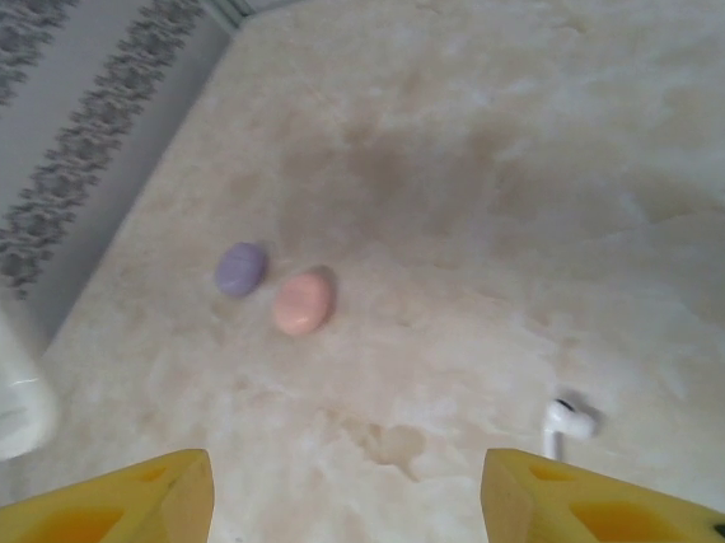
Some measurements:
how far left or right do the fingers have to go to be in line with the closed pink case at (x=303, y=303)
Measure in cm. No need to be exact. 3 centimetres left
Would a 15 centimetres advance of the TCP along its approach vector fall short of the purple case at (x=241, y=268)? Yes
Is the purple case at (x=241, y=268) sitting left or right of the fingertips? Left
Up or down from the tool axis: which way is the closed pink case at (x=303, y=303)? Down
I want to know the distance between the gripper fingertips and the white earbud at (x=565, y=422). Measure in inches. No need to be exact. Around 7 inches
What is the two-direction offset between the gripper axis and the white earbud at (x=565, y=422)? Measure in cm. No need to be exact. 10 centimetres right, 9 centimetres down
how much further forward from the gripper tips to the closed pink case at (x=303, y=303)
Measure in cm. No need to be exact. Around 25 centimetres
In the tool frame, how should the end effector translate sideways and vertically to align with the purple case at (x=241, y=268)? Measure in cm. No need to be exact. 9 centimetres left, 10 centimetres down
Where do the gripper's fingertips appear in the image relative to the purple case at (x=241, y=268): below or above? Below
